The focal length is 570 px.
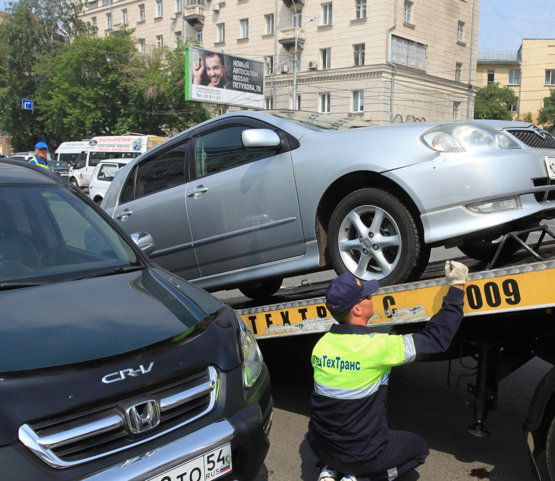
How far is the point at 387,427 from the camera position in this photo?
3062mm

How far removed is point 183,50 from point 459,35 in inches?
788

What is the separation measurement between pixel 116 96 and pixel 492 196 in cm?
4012

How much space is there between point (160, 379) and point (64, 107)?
139 ft

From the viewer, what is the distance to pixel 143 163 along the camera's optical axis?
199 inches

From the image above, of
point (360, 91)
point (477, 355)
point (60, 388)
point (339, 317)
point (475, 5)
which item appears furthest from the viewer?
point (475, 5)

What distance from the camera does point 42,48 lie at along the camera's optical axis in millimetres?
47562

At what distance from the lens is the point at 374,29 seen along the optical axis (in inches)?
1357

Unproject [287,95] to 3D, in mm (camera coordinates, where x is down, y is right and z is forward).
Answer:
(-9920, 702, 38562)

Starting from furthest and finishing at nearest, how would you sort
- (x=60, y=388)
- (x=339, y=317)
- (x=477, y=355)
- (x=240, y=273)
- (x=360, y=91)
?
(x=360, y=91)
(x=240, y=273)
(x=477, y=355)
(x=339, y=317)
(x=60, y=388)

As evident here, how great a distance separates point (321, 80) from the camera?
36.9 m

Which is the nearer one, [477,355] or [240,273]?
[477,355]

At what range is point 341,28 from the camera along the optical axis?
118ft

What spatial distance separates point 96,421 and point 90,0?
61.1m

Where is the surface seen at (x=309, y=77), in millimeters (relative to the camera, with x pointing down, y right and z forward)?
(-10795, 2118, 37500)

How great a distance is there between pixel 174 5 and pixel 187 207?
1820 inches

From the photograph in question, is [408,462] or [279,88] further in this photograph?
[279,88]

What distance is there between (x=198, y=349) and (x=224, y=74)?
103 feet

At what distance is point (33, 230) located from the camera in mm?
3053

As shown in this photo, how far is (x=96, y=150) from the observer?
87.8 ft

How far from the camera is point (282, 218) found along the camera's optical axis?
151 inches

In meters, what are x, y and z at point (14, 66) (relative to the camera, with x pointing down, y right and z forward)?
(-14.67, -22.19, 47.78)

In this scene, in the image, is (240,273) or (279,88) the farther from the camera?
(279,88)
